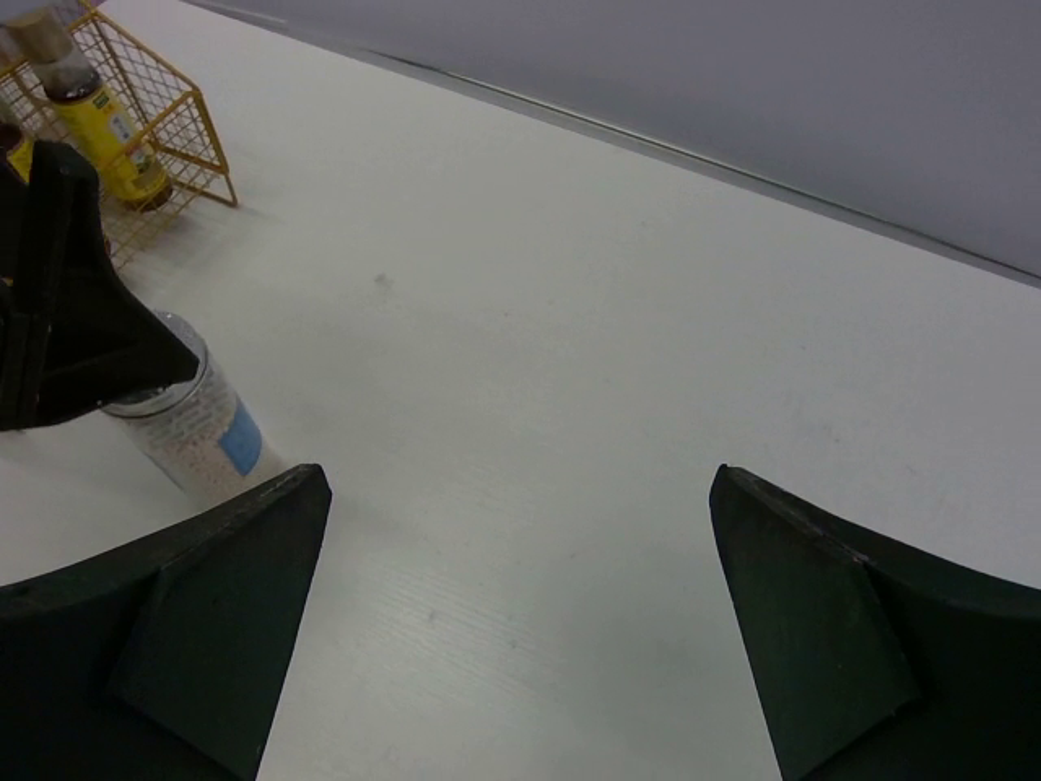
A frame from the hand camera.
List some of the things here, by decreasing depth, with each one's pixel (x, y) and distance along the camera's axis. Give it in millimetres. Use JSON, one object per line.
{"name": "yellow wire basket", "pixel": [171, 113], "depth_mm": 623}
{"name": "bottle with yellow label", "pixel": [100, 126], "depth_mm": 437}

